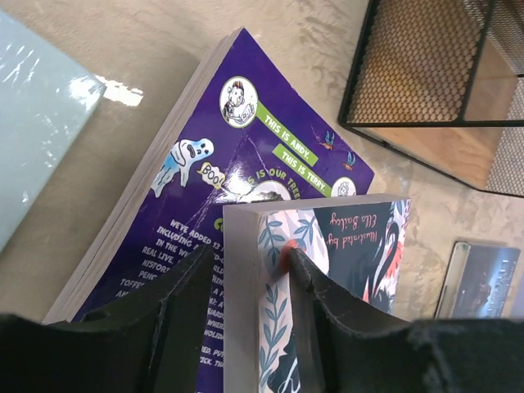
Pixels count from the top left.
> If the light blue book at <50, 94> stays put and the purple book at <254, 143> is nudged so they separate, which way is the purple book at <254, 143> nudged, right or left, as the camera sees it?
Right.
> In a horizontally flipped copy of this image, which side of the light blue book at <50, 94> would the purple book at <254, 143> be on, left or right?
Left.
